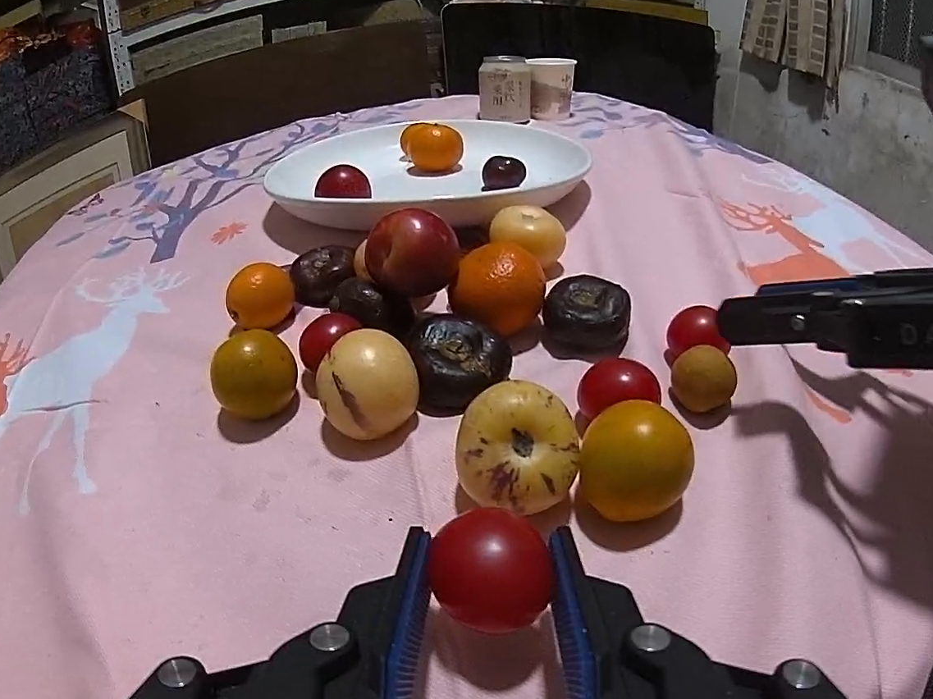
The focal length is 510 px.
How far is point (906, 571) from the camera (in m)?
0.130
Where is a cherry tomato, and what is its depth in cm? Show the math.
Pixel: (314, 339)
Edges: (300, 359), (346, 314)
Span in the image = √((346 - 300)² + (359 - 314)²) = 64 px
Real span ≈ 2.7 cm
Depth = focal length · real span / span in the image = 510 · 2.7 / 64 = 21.5 cm
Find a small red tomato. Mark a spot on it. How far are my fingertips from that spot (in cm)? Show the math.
Where the fingertips would meet: at (486, 550), depth ≈ 13.1 cm
Small red tomato: at (487, 565), depth ≈ 10.4 cm
Ahead = object depth - fingertip depth = 10.4 - 13.1 = -2.7 cm
Right of the fingertips ≈ 0.0 cm
Down from the fingertips ≈ -0.4 cm
Straight-line distance = √(ahead² + right² + down²) = √((-2.7)² + 0.0² + (-0.4)²) = 2.7 cm
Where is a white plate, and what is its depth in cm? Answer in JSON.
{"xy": [556, 162], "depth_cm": 38.7}
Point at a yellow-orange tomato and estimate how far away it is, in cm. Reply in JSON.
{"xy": [638, 454], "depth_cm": 14.2}
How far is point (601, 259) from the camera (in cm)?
28.7
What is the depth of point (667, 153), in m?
0.437
